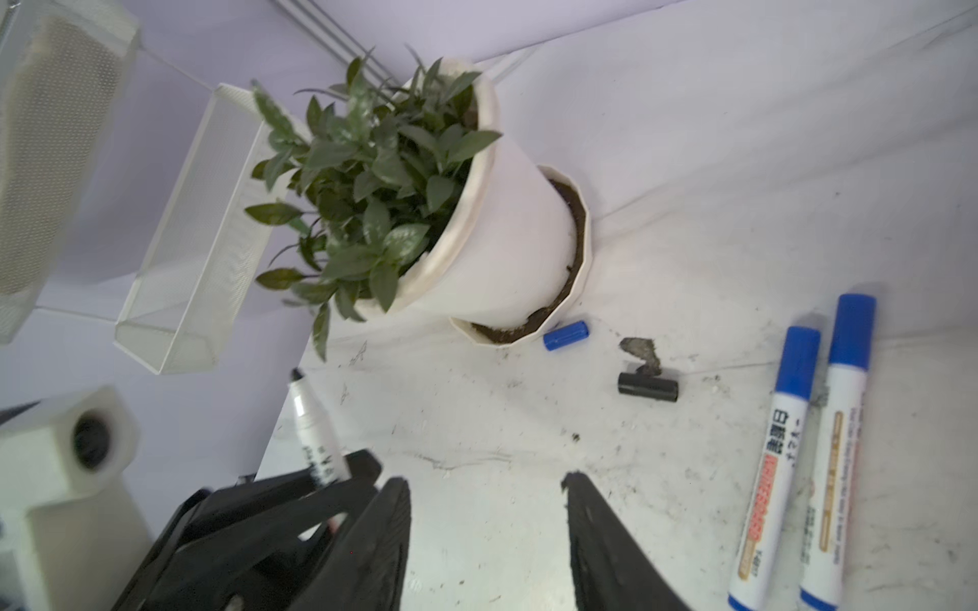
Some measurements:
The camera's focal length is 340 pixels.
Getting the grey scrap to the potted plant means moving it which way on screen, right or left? left
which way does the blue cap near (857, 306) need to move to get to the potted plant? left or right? left
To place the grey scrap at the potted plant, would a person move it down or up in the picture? up
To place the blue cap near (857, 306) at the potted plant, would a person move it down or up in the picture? up
